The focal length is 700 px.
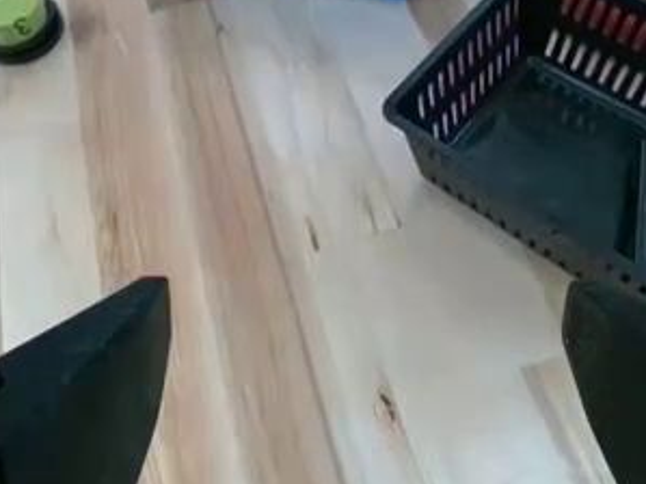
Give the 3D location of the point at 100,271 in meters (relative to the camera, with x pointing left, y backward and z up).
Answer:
(0.097, -0.304, -0.012)

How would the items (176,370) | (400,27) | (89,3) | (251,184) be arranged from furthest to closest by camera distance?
(89,3) > (400,27) > (251,184) > (176,370)

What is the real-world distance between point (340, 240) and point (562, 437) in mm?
114

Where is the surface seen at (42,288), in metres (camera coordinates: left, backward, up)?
(0.122, -0.302, -0.020)

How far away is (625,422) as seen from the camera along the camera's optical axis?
3.64 inches

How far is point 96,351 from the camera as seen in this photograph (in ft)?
0.261

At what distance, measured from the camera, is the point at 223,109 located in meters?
0.338

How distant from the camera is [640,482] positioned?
0.296 feet

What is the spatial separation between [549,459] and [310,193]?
143 mm

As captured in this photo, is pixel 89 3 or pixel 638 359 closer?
pixel 638 359

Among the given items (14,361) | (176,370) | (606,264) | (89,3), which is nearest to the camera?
(14,361)

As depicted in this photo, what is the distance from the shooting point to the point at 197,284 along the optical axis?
0.298 meters

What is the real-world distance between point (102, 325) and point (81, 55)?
1.016 feet

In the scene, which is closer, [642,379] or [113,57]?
[642,379]

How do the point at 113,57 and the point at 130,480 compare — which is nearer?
the point at 130,480

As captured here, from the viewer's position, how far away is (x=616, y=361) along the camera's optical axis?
9.4cm

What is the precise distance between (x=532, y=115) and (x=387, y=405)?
0.482ft

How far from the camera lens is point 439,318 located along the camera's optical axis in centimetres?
28.5

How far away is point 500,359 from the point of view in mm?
276

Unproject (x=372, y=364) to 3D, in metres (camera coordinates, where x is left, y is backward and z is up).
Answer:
(-0.019, -0.279, -0.047)

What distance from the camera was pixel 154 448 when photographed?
0.886ft

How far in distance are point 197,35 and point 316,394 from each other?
0.645 ft

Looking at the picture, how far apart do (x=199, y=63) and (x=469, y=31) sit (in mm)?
141
